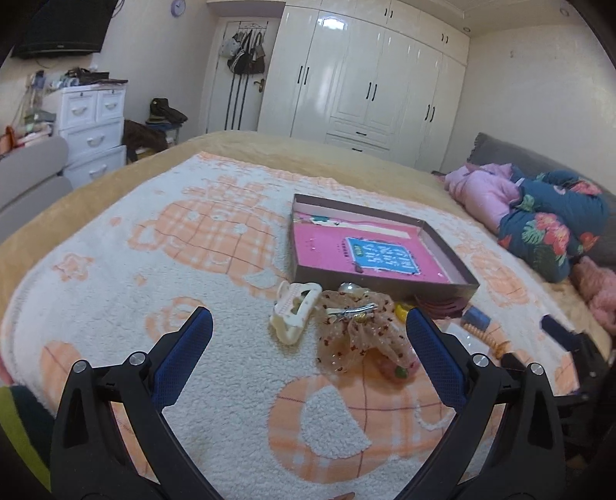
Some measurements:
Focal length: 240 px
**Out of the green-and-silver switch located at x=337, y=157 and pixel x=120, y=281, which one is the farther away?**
I can't answer that: there isn't a green-and-silver switch in the photo.

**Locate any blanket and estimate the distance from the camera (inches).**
x=116, y=308, 6.9 inches

